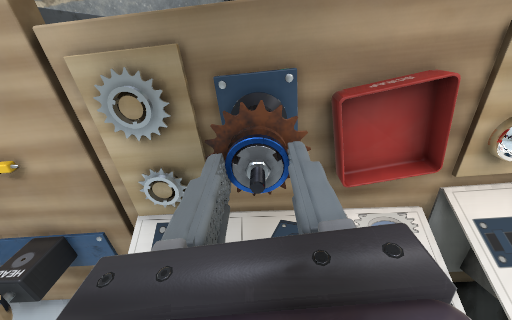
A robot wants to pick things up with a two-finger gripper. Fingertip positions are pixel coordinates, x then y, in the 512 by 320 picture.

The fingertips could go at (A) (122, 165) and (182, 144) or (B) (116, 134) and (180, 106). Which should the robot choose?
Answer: B

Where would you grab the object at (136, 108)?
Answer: [[105, 65], [160, 138]]

